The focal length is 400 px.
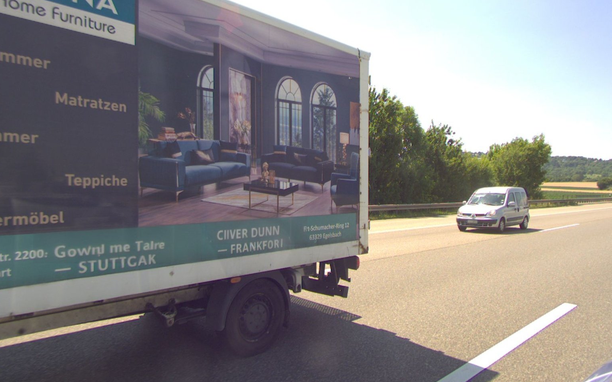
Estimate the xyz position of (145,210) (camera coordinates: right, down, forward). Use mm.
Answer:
(-1132, 131, 2712)

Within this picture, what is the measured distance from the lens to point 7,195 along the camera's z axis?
213 cm

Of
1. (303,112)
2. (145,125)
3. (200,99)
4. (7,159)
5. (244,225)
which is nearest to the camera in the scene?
(7,159)

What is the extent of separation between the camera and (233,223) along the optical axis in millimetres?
3240

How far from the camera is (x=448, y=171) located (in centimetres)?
3534

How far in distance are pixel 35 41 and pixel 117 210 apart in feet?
3.58

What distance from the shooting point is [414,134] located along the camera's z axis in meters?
32.1

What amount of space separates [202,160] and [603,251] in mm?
11504

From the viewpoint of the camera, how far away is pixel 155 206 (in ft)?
9.11

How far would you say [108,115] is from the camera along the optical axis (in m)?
2.53

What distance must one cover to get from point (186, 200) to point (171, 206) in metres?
0.14

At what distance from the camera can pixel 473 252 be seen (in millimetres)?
10137

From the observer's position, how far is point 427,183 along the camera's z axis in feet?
105

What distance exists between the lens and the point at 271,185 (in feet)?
11.6

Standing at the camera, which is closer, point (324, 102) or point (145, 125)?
point (145, 125)

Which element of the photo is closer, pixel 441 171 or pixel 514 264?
pixel 514 264

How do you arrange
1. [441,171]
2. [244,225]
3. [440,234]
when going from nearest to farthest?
[244,225] < [440,234] < [441,171]

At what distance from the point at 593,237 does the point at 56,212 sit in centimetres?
1649

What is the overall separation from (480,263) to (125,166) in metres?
7.94

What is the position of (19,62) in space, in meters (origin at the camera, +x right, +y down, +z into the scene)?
(-1.66, -0.72, 2.17)

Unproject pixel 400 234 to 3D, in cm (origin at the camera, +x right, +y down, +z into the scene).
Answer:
(325, 147, 1417)

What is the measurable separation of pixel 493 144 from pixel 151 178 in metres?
69.3

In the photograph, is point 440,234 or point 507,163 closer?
point 440,234
